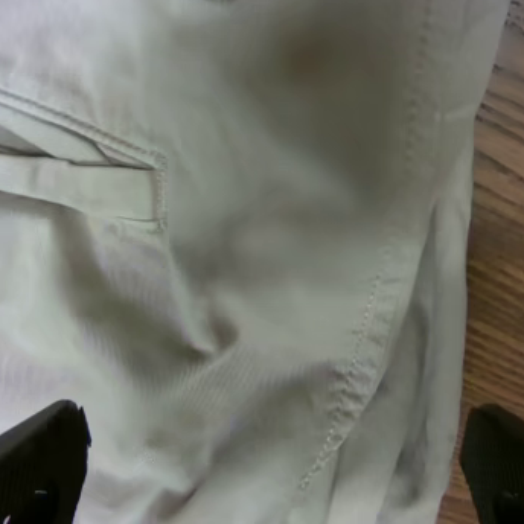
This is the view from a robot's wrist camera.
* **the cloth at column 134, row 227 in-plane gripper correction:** Left 48 millimetres, up 7 millimetres.
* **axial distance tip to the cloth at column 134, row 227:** 84 millimetres.
